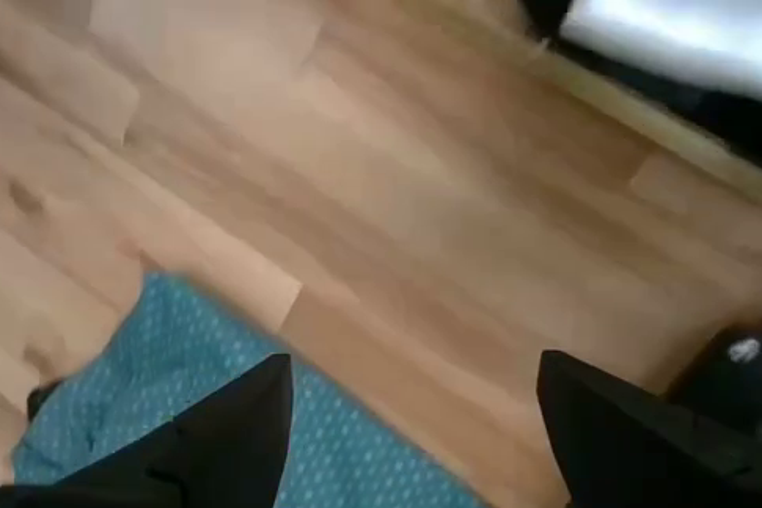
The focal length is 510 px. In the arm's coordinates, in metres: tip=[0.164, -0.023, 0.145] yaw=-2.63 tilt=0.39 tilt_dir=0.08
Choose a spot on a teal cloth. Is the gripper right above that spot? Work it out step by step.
Teal cloth: at (352, 474)
Where the gripper would land: (509, 262)
Offset right in the picture ≈ -0.074 m
Offset up in the picture ≈ -0.117 m
Picture right, in the arm's axes = (cos(yaw), sin(yaw)) = (cos(-2.63), sin(-2.63)) = (-0.872, -0.490)
Picture up, in the arm's axes = (-sin(yaw), cos(yaw)) = (0.490, -0.872)
Move = offset right × picture right + offset up × picture up = -0.074 × (-0.872, -0.490) + (-0.117) × (0.490, -0.872) = (0.007, 0.138) m
New position = tip + move = (0.164, -0.023) + (0.007, 0.138) = (0.171, 0.115) m
Length of the move = √(0.007² + 0.138²) = 0.138 m
Lined up (within 0.02 m)? 0.138 ≥ 0.02, so no
